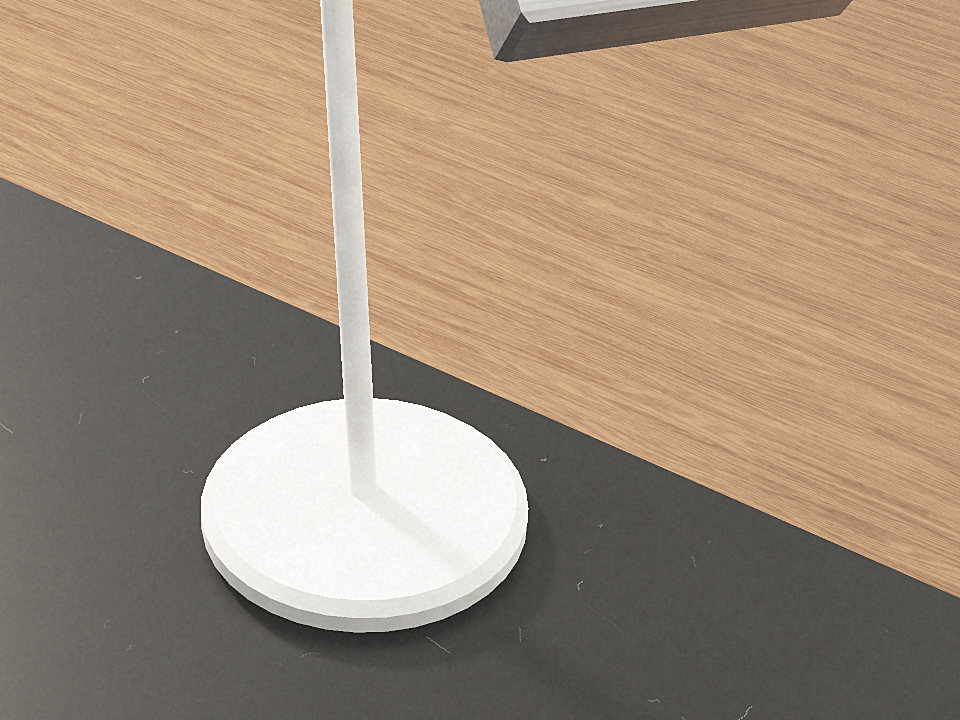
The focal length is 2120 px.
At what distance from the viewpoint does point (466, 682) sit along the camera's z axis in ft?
2.737

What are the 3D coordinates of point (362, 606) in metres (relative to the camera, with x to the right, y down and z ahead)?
(-0.047, 0.098, 0.842)

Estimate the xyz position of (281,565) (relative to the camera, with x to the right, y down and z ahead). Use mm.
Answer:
(-80, 83, 856)

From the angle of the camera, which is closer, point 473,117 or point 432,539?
point 432,539

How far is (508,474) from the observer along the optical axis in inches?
35.69

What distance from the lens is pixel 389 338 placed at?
2.393 metres

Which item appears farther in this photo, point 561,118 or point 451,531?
point 561,118

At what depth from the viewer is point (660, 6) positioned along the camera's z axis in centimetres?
48.0

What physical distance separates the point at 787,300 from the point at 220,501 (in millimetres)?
1670

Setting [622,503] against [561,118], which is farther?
[561,118]

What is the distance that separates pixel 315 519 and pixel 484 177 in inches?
71.34

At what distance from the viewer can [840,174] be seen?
2706mm

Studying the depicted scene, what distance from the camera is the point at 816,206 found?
2.644 meters

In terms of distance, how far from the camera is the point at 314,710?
81.9 cm

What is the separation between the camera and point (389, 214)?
101.99 inches

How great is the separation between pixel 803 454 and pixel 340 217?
1494 millimetres

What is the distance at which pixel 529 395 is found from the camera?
2322 millimetres

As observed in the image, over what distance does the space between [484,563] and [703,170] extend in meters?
1.886

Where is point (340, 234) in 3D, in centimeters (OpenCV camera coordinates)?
(-5.5, -4.9, 83.5)

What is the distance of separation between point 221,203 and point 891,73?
962mm

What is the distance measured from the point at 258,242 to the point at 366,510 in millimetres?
1674
